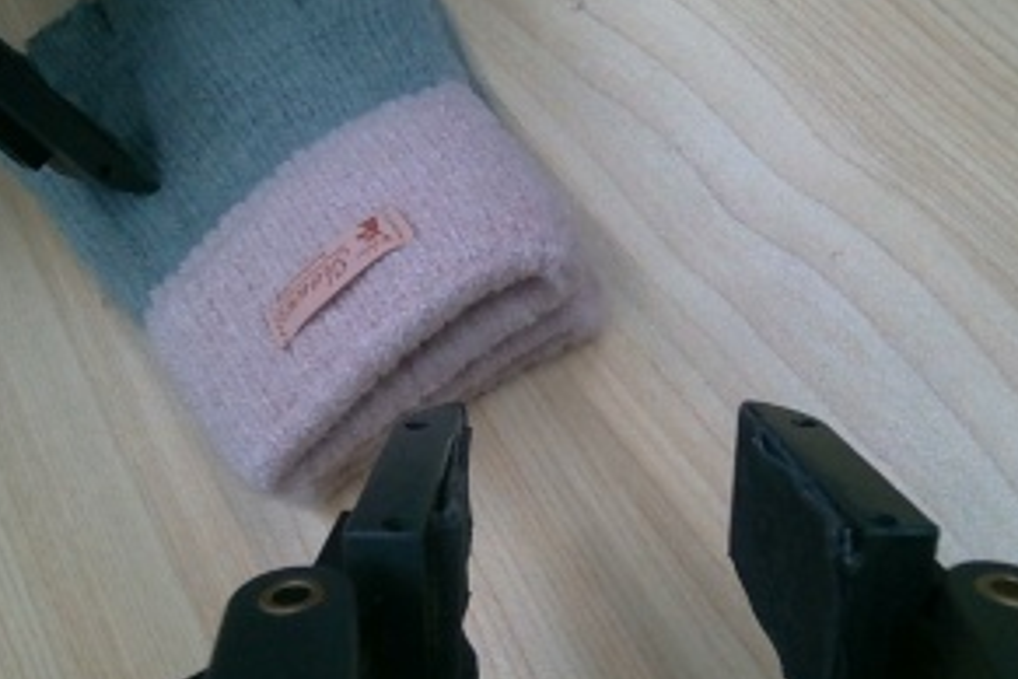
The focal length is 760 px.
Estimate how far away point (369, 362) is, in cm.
14.4
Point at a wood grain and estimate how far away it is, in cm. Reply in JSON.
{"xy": [928, 190], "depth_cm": 16.3}
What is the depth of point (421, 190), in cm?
15.2
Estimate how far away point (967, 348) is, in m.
0.153
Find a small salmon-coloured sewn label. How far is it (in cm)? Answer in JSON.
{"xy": [383, 232], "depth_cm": 15.0}
